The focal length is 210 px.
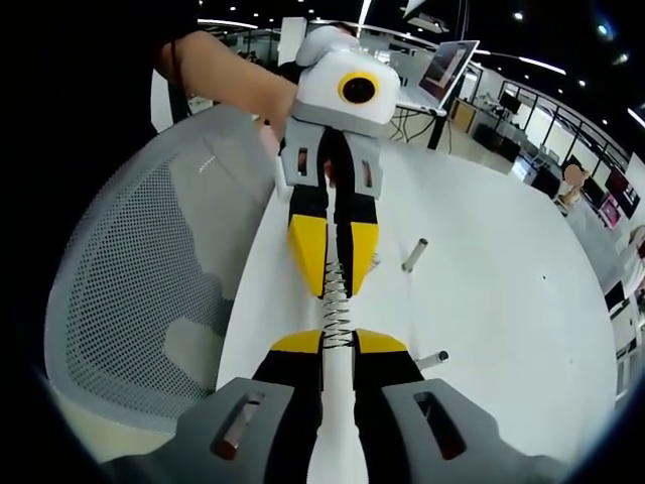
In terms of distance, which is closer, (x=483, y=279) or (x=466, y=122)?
(x=483, y=279)

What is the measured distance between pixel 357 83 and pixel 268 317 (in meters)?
0.226

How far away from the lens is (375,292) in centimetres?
25.0

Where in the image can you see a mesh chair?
(132, 304)

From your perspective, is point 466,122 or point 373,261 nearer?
point 373,261

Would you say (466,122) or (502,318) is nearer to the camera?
(502,318)

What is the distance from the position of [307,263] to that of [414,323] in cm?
17.2

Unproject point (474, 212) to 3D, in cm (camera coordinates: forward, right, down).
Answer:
(39.8, 31.8, -5.7)

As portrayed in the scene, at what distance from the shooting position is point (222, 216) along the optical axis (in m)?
0.272

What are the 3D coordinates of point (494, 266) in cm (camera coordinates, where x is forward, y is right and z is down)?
(29.8, 29.0, 5.1)

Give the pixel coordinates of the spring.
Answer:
(338, 314)

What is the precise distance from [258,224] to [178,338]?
0.219 meters

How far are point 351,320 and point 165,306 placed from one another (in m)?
0.200

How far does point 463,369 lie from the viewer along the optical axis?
184mm

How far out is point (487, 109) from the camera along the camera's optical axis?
3373 millimetres

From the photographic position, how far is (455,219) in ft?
1.214

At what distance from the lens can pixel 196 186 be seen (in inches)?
8.87

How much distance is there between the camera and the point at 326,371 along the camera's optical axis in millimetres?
182

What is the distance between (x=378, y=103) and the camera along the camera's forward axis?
11.3 centimetres
